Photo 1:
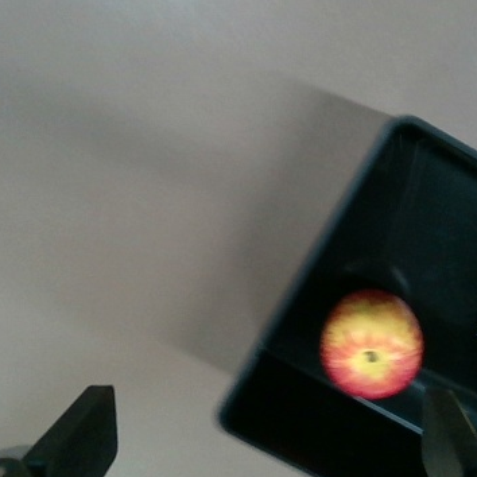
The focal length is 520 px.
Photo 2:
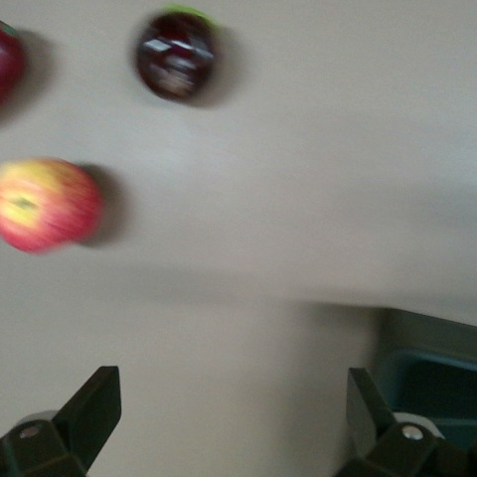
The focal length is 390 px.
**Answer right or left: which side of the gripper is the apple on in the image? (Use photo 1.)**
right

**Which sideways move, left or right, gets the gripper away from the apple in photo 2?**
right

